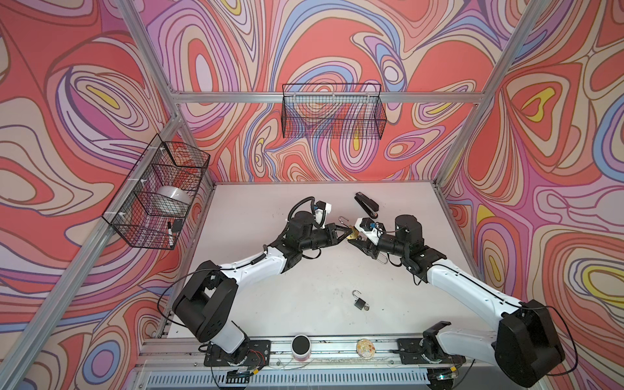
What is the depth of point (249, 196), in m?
1.29
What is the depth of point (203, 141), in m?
1.08
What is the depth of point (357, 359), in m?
0.74
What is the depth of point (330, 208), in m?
0.78
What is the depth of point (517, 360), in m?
0.41
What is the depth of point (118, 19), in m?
0.70
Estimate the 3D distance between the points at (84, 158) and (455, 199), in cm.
136.5
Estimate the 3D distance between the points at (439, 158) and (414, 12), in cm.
65.1
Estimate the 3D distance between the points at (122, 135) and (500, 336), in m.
1.04
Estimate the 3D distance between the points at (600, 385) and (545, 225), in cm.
38.9
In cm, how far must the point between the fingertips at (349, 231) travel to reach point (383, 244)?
12.8
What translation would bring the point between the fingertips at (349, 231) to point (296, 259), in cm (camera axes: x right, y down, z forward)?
-16.6, 6.4, -13.6
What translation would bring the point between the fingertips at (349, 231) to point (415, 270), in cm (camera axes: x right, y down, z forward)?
13.9, 7.8, -19.1
